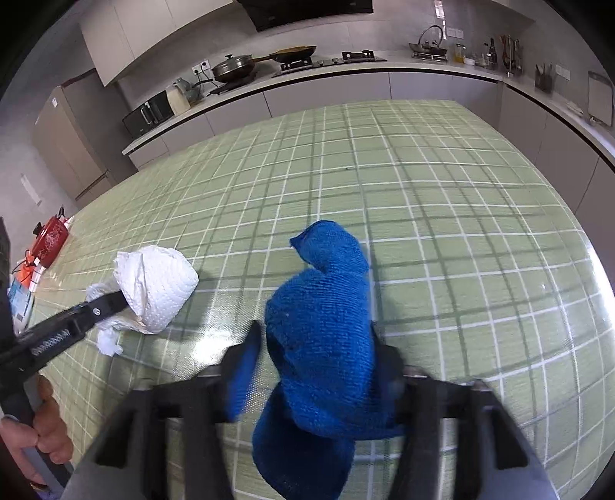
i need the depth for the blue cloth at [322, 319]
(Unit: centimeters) 8.4
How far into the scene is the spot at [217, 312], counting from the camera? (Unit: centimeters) 15.1
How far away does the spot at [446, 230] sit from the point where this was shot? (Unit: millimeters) 146
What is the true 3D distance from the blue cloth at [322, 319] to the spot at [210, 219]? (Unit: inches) 7.0
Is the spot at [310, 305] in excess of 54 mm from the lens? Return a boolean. true
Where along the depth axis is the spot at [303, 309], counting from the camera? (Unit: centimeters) 8.9
